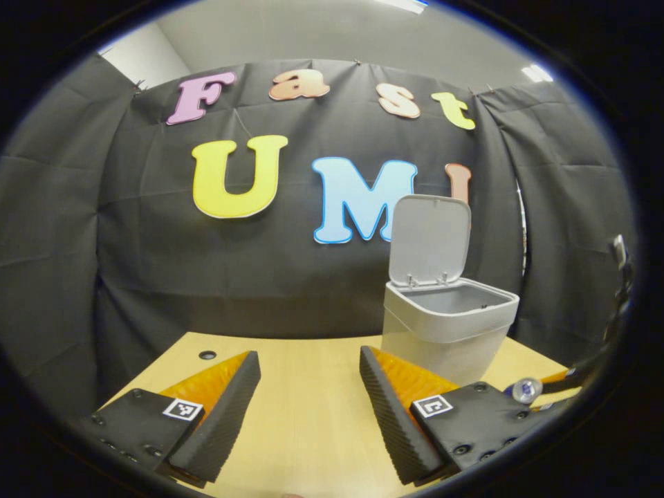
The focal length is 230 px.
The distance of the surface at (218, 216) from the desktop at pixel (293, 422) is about 694 millimetres.
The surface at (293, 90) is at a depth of 678 millimetres.
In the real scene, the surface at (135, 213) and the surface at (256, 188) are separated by 497 millimetres, point to point.
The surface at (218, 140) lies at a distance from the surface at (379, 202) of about 626 millimetres.
